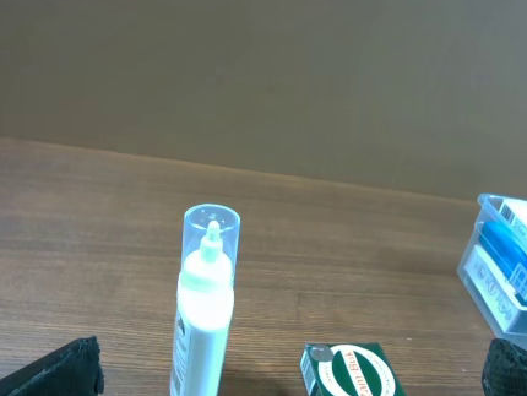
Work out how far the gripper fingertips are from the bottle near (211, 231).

11.0 centimeters

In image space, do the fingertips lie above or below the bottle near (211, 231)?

below

